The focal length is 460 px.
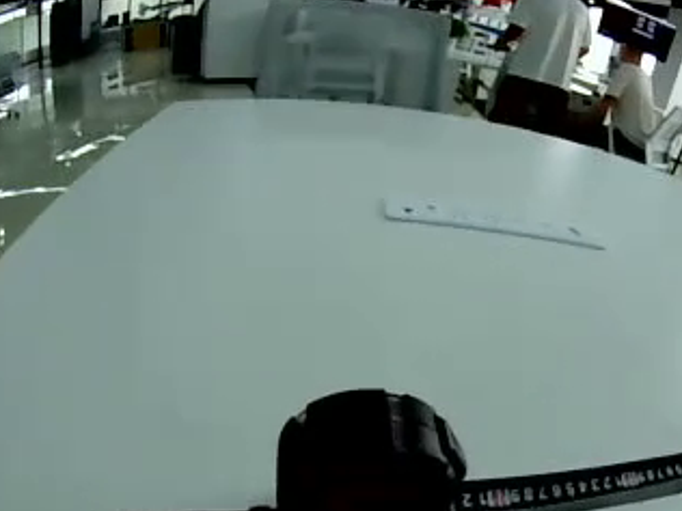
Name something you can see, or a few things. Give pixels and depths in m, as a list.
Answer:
- case (372, 471): 0.164 m

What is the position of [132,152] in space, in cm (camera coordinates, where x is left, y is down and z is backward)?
(32.2, -17.2, -65.0)

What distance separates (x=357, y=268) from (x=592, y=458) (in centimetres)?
24.9

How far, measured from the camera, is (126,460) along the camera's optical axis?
0.228 metres

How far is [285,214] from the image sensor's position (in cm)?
48.5

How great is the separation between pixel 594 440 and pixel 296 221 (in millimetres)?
344

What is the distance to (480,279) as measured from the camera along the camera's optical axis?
411mm

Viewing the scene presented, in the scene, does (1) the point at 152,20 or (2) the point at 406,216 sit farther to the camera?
(1) the point at 152,20

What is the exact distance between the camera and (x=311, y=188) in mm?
549

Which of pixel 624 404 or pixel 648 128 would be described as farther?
pixel 648 128

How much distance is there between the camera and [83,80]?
4.526 metres

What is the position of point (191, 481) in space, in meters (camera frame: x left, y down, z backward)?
(0.087, 0.117, -0.220)

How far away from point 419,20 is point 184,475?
45.45 inches

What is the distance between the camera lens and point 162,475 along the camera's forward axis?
0.222 meters

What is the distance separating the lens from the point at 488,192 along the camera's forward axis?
602 mm

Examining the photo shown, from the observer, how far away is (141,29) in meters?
5.233

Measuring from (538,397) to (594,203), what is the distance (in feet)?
1.567

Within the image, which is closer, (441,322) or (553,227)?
(441,322)
